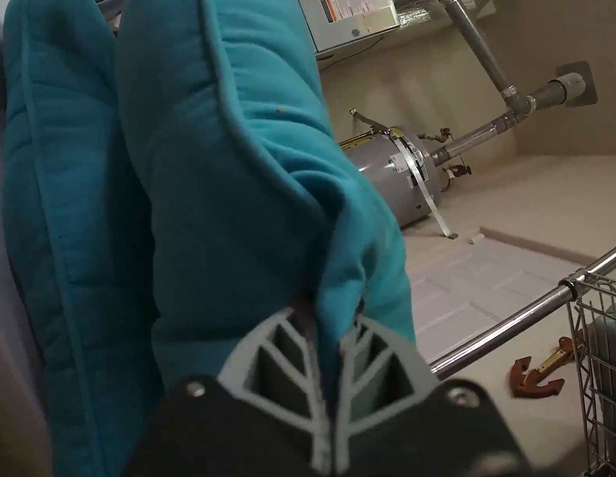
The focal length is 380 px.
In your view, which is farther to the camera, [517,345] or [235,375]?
[517,345]

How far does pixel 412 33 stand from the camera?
2308 millimetres

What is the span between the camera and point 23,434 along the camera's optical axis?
22.2 centimetres

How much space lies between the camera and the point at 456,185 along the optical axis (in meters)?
2.826

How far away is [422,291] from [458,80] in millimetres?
1914

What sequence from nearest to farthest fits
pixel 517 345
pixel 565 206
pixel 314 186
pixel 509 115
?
pixel 314 186 < pixel 517 345 < pixel 565 206 < pixel 509 115

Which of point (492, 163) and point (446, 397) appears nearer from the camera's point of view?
point (446, 397)

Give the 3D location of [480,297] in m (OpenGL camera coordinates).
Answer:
(0.700, -0.247, -1.499)

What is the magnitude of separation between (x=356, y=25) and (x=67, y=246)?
1.987 m

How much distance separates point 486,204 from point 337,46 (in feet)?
4.362

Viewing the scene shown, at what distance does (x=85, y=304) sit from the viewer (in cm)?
21.2

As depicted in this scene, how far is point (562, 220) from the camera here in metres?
1.719

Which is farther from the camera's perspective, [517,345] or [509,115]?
[509,115]

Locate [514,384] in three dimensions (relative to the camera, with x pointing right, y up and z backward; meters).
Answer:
(0.557, -0.402, -0.975)

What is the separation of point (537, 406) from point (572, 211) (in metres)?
1.287

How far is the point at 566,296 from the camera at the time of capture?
1.583ft

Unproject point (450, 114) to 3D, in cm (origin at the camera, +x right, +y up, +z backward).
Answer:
(110.4, 96.1, -279.8)

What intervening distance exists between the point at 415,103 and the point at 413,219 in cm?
96.9

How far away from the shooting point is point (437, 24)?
87.43 inches

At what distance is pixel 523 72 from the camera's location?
2536 millimetres

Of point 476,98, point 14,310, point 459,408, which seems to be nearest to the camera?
point 459,408

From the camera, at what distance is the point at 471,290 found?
1.577 m

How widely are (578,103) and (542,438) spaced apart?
232.6 centimetres
